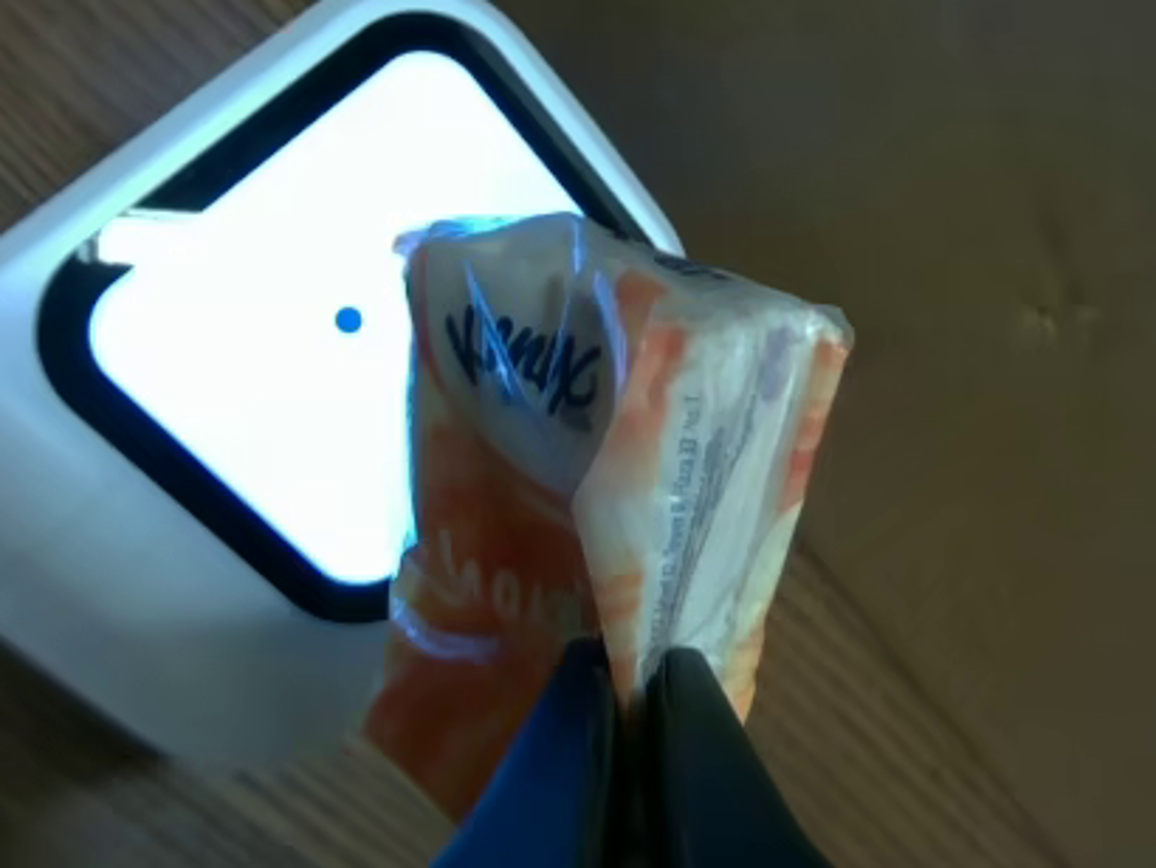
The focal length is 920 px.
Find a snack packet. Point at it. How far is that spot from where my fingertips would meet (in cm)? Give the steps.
Where the fingertips would meet: at (643, 692), depth ≈ 9.5 cm
Snack packet: at (627, 376), depth ≈ 8.7 cm
Ahead = object depth − fingertip depth = 8.7 − 9.5 = -0.8 cm
Right of the fingertips ≈ -0.2 cm
Down from the fingertips ≈ -3.3 cm
Straight-line distance = √(ahead² + right² + down²) = √((-0.8)² + (-0.2)² + (-3.3)²) = 3.4 cm
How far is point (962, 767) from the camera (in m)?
0.327
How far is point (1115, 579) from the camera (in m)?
0.262
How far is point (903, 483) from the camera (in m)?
0.279
